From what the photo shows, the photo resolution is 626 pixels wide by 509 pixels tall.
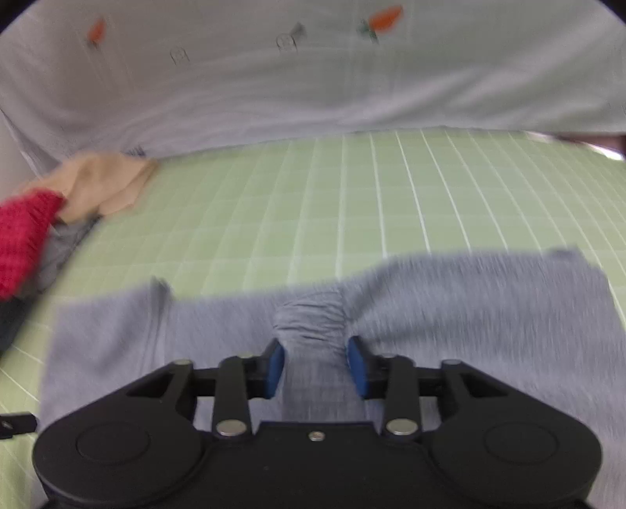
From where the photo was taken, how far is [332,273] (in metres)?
0.230

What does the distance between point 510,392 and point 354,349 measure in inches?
2.54

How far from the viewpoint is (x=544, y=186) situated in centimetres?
26.2

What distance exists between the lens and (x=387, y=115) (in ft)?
1.215

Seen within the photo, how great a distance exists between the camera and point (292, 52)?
327 millimetres

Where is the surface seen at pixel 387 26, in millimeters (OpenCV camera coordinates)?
(94, -329, 277)

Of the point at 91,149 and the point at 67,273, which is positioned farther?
the point at 91,149

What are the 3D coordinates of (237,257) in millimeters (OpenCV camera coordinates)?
(-73, -13, 258)

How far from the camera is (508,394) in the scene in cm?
6.1

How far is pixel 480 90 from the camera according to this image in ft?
1.055

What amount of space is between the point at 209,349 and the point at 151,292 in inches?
2.83

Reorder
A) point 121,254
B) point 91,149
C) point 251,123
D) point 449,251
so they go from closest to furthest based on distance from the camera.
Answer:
point 449,251 → point 121,254 → point 251,123 → point 91,149

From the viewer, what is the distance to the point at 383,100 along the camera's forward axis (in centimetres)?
36.6

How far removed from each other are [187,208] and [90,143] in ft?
1.412

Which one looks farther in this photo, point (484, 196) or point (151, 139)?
point (151, 139)

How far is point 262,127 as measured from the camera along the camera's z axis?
411 mm

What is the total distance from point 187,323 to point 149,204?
0.833 feet

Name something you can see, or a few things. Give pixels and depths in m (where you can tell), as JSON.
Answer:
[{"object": "mat", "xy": [352, 196], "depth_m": 0.289}, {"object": "pants", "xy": [489, 305]}, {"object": "gathered elastic waistband", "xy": [309, 317]}]
